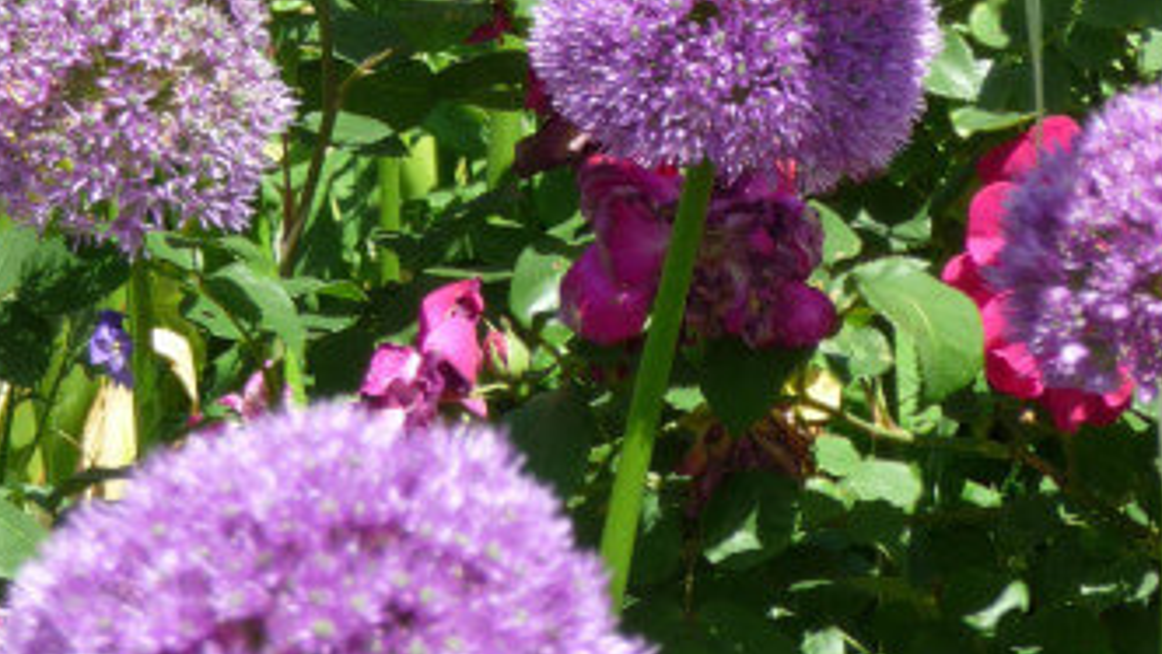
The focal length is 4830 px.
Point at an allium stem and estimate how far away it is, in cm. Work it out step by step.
Pixel: (652, 375)
Opposite edges: (614, 606), (701, 166)
Apparent size = √((701 − 614)² + (606 − 166)²) = 449 px
True size ≈ 10.9 cm
Depth = focal length × true size ÷ apparent size = 4830 × 10.9 ÷ 449 = 117.3 cm
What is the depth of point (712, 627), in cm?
125.5
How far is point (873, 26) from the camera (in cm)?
115.3
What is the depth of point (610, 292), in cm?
125.0
